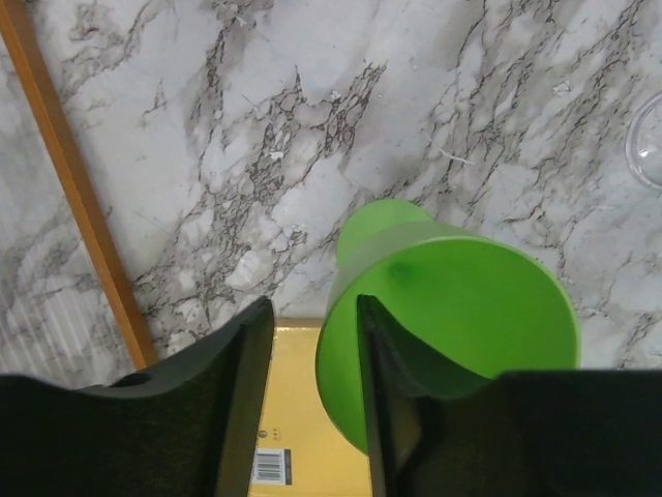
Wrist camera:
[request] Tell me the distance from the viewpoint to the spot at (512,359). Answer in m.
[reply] 0.149 m.
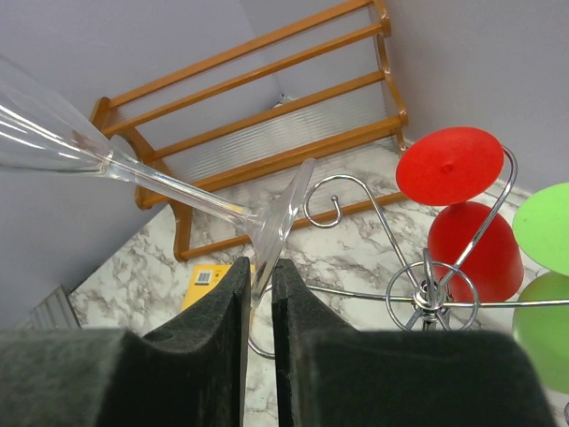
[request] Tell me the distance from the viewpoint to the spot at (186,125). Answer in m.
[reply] 0.887 m.
